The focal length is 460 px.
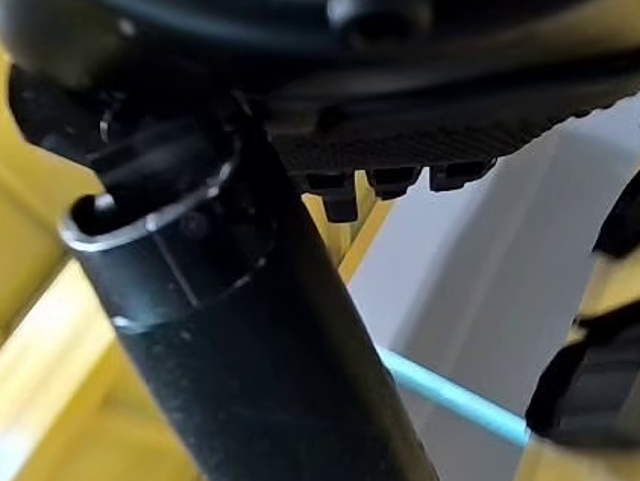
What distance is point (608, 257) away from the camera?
1.899 ft

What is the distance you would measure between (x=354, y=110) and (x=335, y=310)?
0.025 meters

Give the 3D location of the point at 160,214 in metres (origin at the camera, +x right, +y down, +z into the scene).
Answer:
(-0.017, -0.003, 0.051)

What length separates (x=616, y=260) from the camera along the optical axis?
0.568 m

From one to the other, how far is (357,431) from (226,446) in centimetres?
1.8

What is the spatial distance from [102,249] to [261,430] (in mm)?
29

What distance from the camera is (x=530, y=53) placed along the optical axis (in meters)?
0.052

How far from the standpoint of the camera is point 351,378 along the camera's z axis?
0.060m

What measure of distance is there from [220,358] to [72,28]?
3.8cm

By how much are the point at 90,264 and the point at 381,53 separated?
0.040 metres

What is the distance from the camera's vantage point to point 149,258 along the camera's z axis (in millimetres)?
51

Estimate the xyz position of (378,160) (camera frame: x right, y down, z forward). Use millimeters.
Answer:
(9, -13, 74)

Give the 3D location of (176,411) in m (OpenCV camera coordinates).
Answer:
(-0.018, 0.022, 0.057)

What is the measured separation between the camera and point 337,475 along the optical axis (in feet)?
0.199

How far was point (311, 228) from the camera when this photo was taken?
0.061 meters

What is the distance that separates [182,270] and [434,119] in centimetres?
3.7

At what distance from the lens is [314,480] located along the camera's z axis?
6.0cm

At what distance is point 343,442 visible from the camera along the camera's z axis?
60mm
